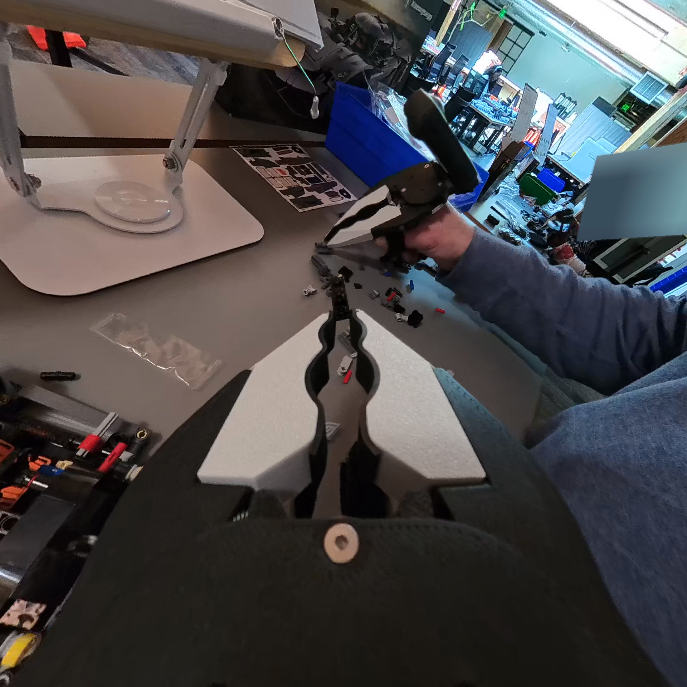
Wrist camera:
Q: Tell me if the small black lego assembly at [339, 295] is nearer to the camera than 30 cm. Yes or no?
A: yes
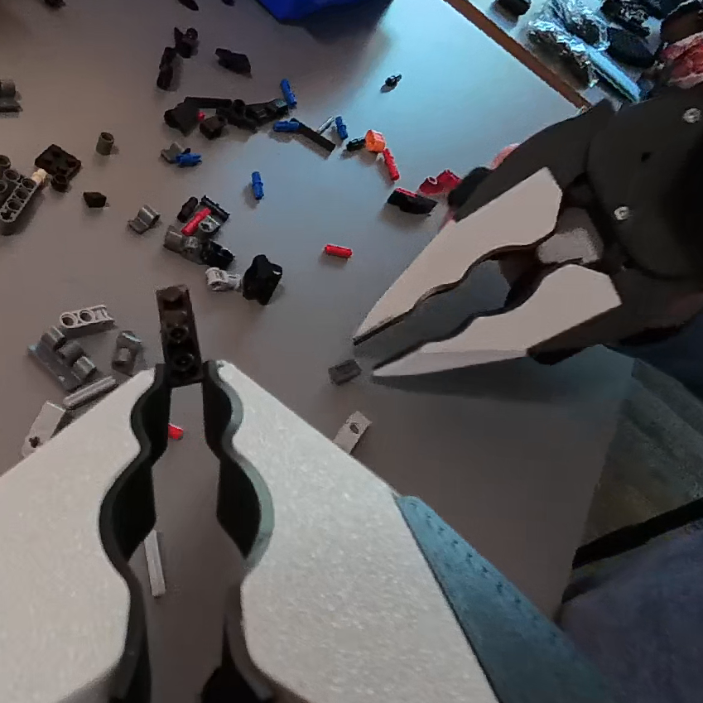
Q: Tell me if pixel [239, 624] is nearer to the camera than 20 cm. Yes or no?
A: yes
